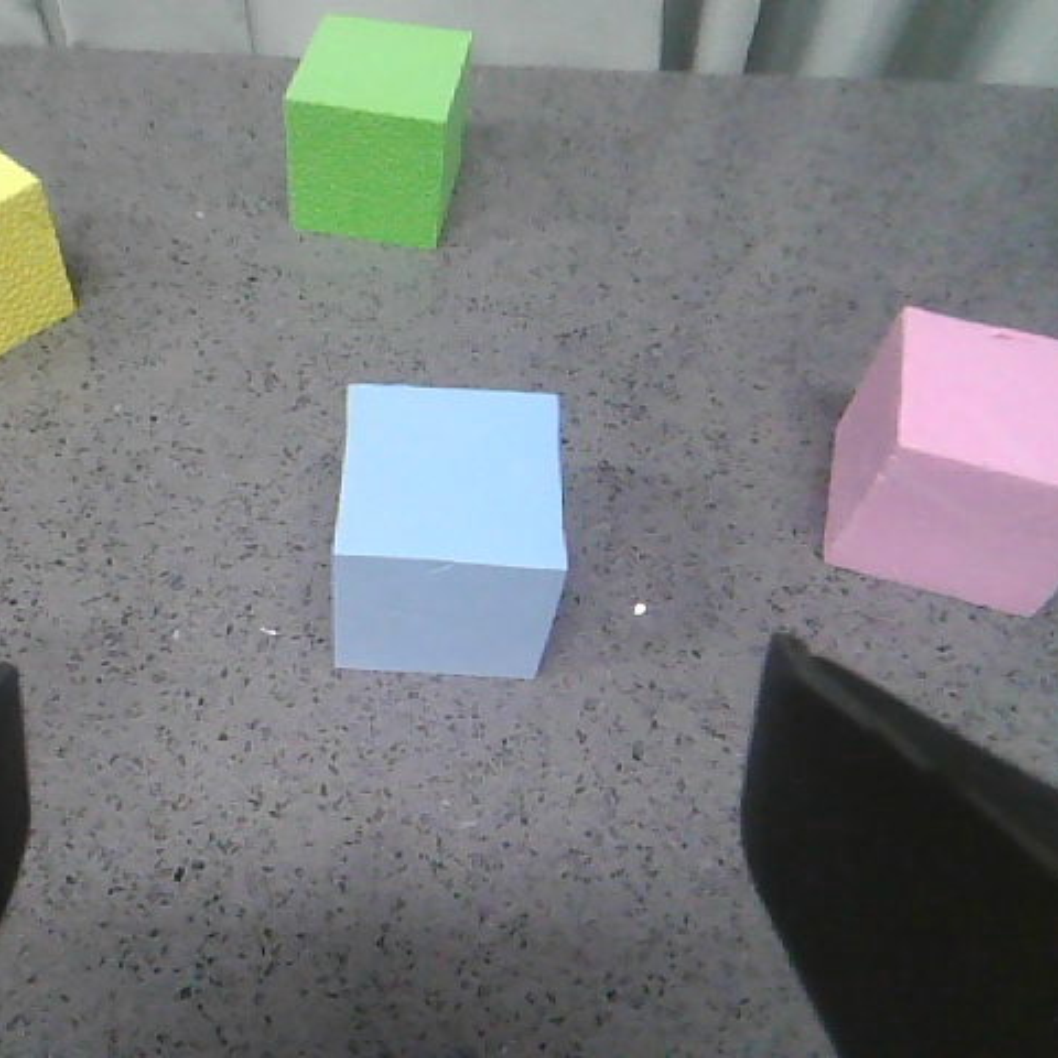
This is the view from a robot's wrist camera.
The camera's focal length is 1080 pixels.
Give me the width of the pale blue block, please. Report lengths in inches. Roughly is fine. about 2in
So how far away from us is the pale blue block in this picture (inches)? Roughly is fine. about 11in
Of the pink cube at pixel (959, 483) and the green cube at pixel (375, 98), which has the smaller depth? the pink cube
